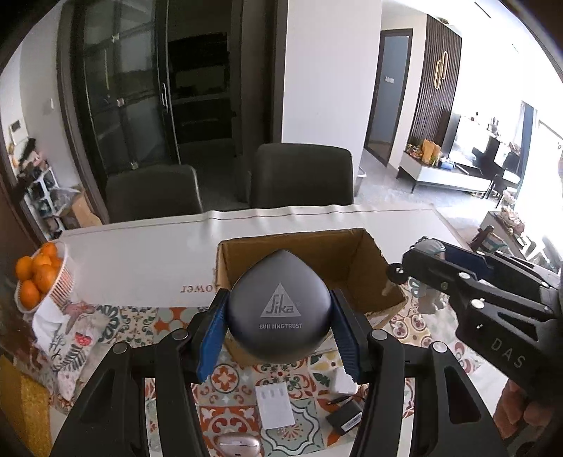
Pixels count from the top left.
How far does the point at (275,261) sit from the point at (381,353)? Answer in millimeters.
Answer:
68 mm
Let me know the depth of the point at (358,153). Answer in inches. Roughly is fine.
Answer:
56 in
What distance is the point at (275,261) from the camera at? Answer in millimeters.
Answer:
111 mm
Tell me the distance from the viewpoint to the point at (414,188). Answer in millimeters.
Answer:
2283 mm
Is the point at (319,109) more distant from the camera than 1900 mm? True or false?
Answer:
false
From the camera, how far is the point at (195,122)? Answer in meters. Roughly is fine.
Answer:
2.68 m
